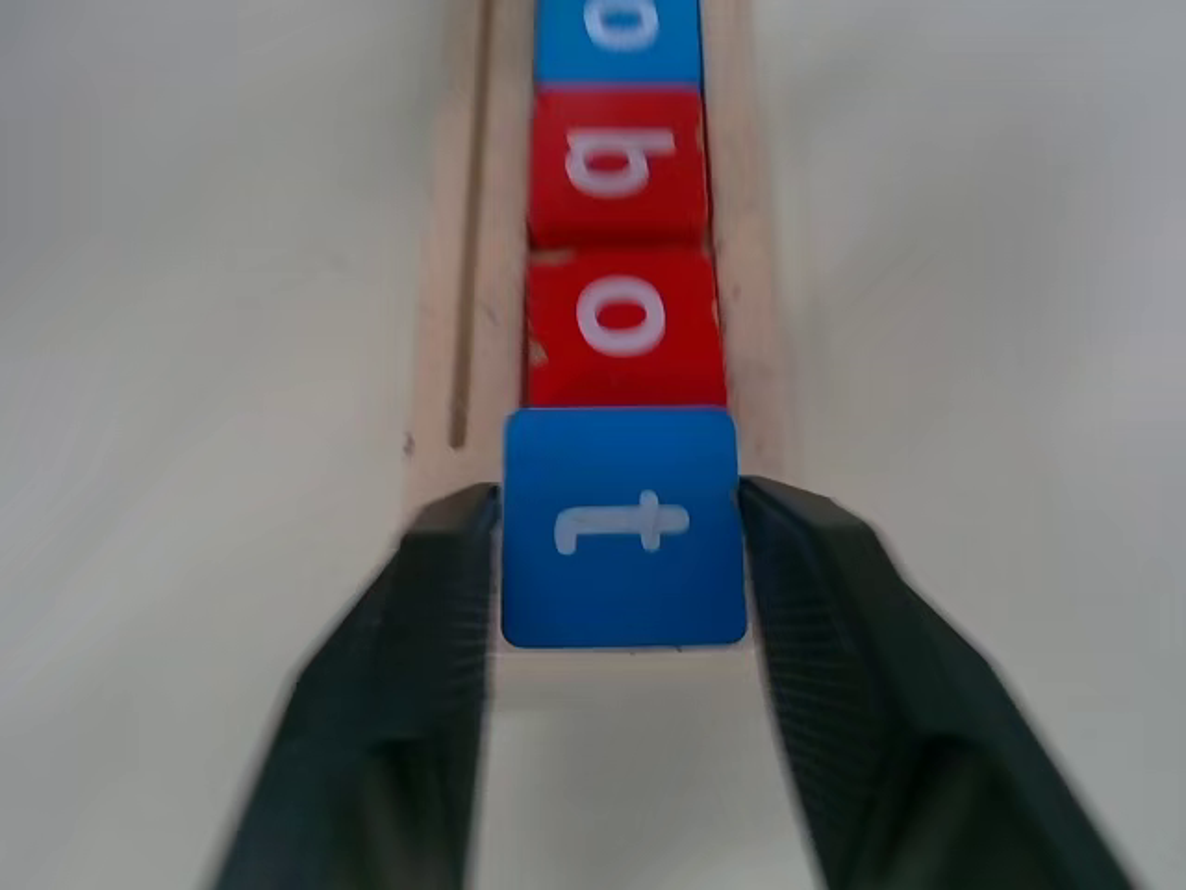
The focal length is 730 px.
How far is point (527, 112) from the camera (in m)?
0.13
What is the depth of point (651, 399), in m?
0.11
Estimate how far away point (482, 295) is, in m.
0.12
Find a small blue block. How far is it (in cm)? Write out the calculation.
Pixel: (619, 508)
Edges: (504, 528), (740, 528)
Apparent size = 740 - 504 = 236 px
Actual size ≈ 3.1 cm
Depth = focal length × actual size / apparent size = 730 × 3.1 / 236 = 9.6 cm
